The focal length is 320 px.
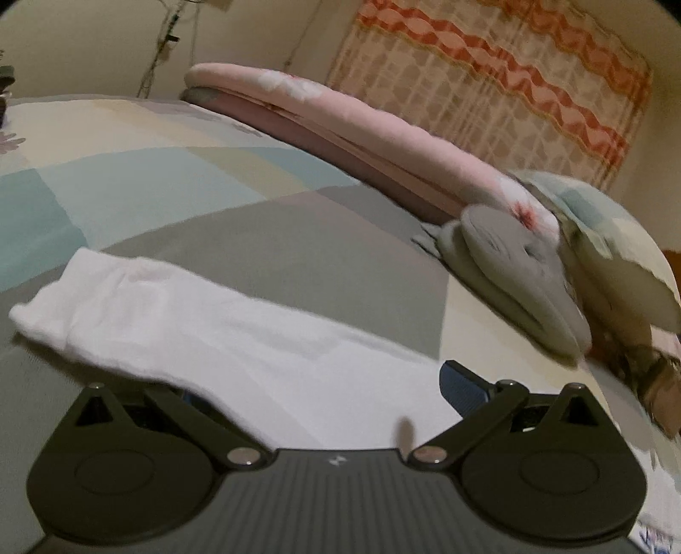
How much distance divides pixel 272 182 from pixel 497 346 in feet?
1.175

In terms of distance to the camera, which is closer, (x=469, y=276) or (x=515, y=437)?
(x=515, y=437)

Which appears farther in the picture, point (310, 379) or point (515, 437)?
point (310, 379)

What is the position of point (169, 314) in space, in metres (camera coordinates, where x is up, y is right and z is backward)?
(-0.014, -0.084, -0.142)

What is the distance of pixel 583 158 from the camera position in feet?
5.507

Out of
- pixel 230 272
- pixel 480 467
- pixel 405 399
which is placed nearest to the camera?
pixel 480 467

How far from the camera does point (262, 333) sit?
17.5 centimetres

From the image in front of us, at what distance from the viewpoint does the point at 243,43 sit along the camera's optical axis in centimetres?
142.0

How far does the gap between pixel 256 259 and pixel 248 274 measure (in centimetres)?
2.4

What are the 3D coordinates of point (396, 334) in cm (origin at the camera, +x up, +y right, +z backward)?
(-3.7, 4.7, -24.3)

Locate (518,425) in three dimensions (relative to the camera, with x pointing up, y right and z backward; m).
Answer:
(-0.043, 0.056, -0.080)

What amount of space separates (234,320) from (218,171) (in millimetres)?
277

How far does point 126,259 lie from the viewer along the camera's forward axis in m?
0.160

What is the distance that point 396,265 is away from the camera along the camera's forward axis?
1.204 feet

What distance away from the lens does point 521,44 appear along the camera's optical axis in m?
1.519

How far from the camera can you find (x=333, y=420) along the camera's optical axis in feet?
0.487

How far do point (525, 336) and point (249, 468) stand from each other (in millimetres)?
440

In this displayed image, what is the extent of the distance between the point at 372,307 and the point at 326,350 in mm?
85

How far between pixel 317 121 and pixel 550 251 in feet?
1.981

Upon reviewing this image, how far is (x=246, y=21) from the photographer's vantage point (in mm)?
1299

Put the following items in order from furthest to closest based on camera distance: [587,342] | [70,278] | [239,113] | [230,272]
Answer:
[239,113] → [587,342] → [230,272] → [70,278]

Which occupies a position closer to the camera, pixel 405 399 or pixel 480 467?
pixel 480 467

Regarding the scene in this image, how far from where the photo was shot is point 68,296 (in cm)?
11.5
